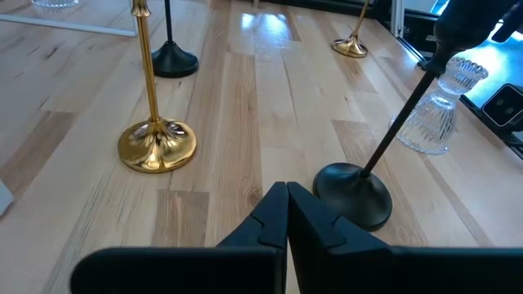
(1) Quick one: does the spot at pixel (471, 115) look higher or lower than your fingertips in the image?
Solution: Higher
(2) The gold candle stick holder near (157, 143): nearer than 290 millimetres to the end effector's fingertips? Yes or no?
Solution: Yes
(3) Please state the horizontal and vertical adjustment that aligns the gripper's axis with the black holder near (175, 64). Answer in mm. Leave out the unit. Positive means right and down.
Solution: [-124, -43]
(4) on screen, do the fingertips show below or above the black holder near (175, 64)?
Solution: Below
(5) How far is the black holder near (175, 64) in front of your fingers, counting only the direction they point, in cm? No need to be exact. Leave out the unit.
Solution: 26
